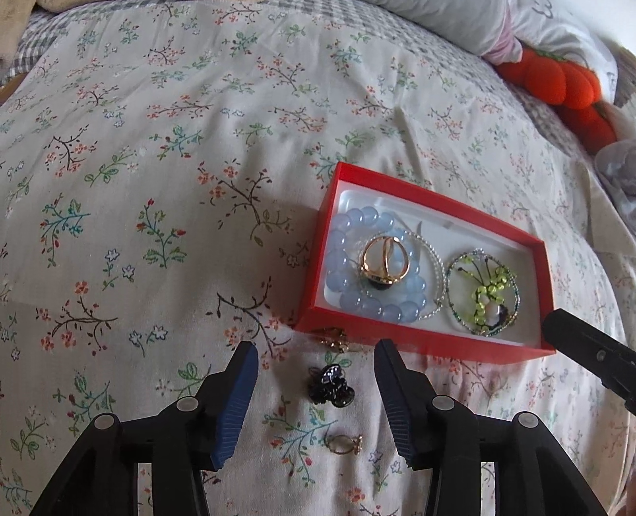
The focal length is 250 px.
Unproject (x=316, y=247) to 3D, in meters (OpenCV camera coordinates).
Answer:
(-0.002, -0.012, 0.171)

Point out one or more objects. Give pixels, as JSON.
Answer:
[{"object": "pale blue bead bracelet", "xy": [342, 278]}, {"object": "gold ring", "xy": [343, 443]}, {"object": "orange plush", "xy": [556, 79]}, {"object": "red box", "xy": [433, 347]}]

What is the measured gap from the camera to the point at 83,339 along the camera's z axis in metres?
0.128

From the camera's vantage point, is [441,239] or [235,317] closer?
[235,317]

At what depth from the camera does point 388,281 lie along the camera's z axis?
0.508 feet

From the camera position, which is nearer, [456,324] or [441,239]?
[456,324]

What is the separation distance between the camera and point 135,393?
0.129 m

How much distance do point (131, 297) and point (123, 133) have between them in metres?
0.147

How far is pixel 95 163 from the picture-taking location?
17.0 centimetres

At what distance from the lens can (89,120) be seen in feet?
0.593

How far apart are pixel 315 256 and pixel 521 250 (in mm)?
167

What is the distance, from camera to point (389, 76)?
312 mm

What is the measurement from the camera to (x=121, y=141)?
184 millimetres

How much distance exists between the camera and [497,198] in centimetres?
28.2

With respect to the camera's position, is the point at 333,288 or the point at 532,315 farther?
the point at 532,315

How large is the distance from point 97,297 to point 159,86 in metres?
0.227

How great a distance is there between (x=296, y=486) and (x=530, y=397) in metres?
0.216

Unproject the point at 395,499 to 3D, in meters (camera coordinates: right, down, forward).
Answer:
(0.050, 0.154, 0.143)
